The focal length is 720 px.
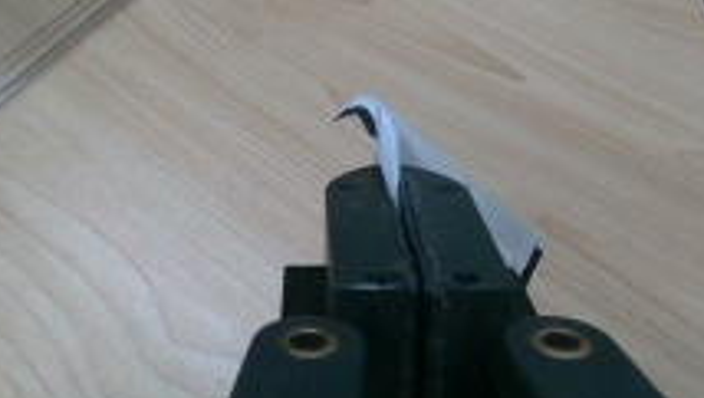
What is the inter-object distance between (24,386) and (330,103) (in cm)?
14.1

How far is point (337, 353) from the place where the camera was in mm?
70

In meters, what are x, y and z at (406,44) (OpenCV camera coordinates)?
(0.022, -0.063, 0.288)

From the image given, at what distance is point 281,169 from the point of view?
9.99 inches

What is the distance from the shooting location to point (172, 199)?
24.5 cm

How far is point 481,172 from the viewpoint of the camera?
25.6 cm

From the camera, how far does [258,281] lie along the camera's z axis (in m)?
0.230

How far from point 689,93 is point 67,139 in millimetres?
236

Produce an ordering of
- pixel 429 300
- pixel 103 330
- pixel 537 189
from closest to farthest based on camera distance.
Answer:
1. pixel 429 300
2. pixel 103 330
3. pixel 537 189

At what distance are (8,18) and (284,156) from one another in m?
0.135

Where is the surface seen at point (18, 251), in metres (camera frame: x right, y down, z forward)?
(-0.110, 0.017, 0.232)

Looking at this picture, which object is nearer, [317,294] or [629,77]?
[317,294]

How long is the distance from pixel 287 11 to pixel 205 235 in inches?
4.29

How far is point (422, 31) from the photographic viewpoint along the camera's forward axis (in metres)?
0.292

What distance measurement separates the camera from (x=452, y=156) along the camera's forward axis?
10.23 inches

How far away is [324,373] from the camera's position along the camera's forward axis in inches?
2.65

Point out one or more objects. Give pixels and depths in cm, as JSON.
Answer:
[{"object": "thin white paper sachet", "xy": [406, 159], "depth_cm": 12.3}]

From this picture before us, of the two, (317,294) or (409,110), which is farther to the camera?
(409,110)
